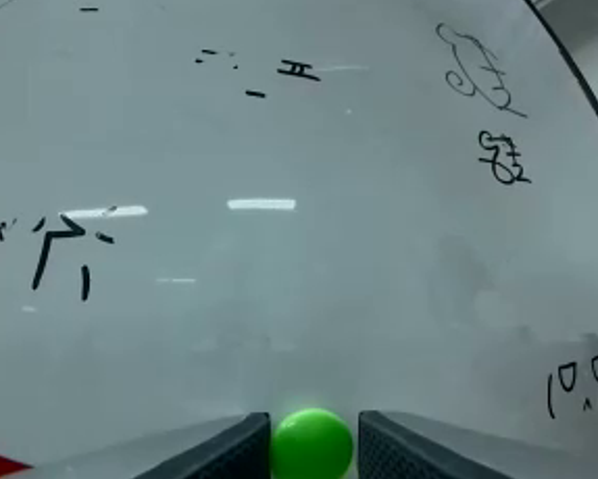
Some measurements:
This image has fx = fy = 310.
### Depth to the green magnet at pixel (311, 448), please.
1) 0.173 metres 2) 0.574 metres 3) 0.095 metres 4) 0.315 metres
3)

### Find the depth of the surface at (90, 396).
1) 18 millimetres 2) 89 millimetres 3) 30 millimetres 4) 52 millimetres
2)

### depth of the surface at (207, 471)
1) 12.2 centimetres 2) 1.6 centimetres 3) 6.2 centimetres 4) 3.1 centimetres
3)

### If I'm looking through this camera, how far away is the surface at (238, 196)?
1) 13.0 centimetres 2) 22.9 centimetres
1)

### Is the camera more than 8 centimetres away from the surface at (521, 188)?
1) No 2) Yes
2)

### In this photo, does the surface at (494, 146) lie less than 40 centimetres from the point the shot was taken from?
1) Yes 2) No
1)

